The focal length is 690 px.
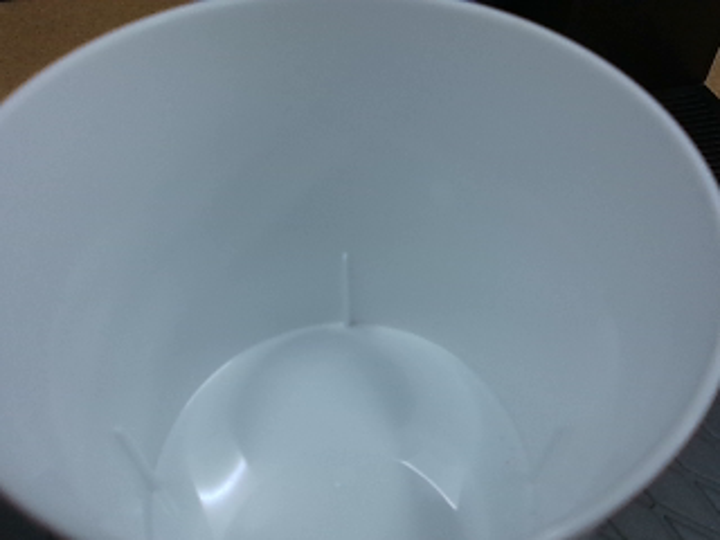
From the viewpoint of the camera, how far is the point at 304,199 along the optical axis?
10.5 centimetres

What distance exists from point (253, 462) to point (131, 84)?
0.065m

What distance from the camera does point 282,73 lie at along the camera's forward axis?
0.089m

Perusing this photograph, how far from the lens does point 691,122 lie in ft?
1.488

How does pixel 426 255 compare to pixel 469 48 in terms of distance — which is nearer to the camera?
pixel 469 48

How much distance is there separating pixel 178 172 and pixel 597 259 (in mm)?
55

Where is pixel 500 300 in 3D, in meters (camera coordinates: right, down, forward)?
(0.020, 0.005, 0.107)

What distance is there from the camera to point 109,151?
81 millimetres

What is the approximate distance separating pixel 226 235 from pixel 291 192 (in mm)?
12

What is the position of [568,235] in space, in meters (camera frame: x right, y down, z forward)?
(0.025, -0.004, 0.089)

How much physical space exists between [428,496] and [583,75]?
0.071m

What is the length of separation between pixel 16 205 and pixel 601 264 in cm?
6.6

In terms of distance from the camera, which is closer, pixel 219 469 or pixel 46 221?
pixel 46 221

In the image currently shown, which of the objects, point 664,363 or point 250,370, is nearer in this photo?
point 664,363

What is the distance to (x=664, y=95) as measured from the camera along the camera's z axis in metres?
0.471

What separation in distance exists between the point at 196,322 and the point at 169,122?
35mm

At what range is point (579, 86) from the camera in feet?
0.251

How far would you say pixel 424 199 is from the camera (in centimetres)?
10.4

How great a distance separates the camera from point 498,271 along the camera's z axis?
0.104m

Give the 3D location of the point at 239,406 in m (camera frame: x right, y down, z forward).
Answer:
(-0.022, 0.023, 0.118)

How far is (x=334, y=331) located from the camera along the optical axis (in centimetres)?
12.5
